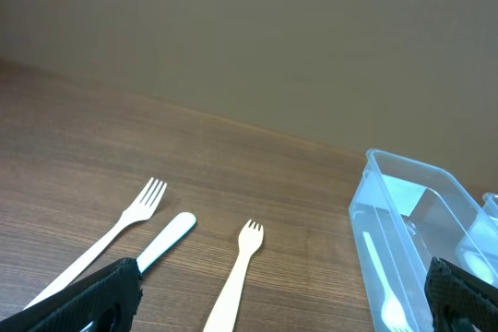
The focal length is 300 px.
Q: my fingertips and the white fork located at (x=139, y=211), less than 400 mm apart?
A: yes
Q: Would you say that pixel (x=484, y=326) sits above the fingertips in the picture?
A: no
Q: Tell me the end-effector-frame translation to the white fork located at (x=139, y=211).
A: 159 mm to the left, 117 mm down and 203 mm forward
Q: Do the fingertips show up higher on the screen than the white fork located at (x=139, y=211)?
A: no
